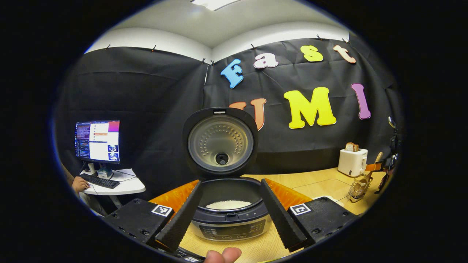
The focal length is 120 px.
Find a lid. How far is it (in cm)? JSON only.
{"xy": [220, 136], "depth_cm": 31.5}
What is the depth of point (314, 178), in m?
0.490
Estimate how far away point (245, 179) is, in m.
0.318
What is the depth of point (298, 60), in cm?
61.1
